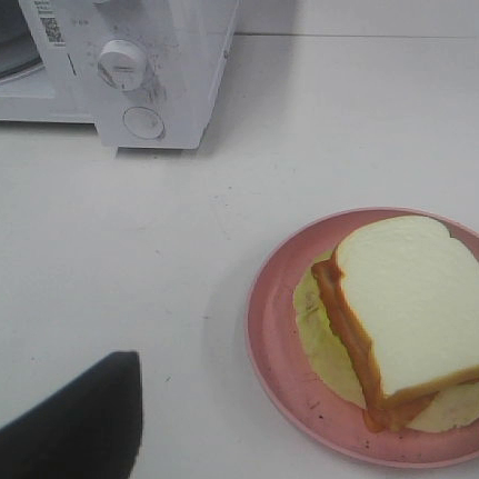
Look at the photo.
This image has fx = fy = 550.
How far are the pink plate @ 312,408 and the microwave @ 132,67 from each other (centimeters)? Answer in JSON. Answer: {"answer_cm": 30.1}
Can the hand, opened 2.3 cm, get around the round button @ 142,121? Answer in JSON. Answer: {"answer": false}
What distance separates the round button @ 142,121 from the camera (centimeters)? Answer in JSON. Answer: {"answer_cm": 50.6}
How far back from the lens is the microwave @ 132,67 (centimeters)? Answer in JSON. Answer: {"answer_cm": 44.8}
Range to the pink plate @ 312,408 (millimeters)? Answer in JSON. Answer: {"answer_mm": 369}
